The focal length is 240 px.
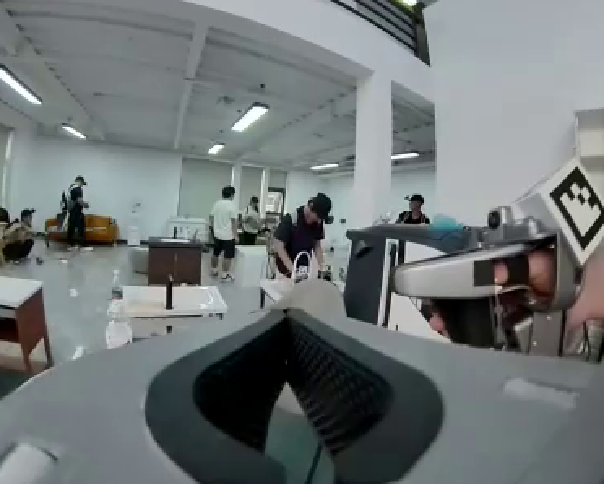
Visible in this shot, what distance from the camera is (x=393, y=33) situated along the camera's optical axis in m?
2.048

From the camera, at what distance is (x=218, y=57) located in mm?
1987

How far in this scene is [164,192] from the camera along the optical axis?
5244mm

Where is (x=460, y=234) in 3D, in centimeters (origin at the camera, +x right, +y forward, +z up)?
(80.1, 114.6, 1.0)

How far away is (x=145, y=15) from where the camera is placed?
4.051 ft

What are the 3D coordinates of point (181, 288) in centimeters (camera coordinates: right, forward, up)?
(-87.2, 170.3, -36.4)

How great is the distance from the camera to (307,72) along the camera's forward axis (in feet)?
7.500

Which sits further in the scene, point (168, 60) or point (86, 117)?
point (86, 117)

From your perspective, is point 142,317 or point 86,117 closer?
point 142,317

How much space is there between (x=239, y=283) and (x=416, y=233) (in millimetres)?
3503

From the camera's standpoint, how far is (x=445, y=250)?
3.587 feet

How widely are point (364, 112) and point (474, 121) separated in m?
1.169

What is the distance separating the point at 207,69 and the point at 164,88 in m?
0.890

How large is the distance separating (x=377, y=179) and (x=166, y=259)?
3.001 metres

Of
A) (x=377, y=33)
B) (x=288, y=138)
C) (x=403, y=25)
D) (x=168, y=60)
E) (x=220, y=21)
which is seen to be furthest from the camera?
(x=288, y=138)

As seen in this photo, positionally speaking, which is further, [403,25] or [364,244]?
[403,25]

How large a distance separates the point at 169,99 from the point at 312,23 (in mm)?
2612

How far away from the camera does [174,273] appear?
3377mm

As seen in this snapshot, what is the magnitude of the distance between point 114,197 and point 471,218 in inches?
256.55

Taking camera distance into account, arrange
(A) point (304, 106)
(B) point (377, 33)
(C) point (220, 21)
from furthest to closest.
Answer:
(A) point (304, 106) > (B) point (377, 33) > (C) point (220, 21)

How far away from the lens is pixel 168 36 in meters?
1.562

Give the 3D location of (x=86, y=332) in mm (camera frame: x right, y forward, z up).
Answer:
(-2077, 1945, -1004)

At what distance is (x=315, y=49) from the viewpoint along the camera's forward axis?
4.986ft
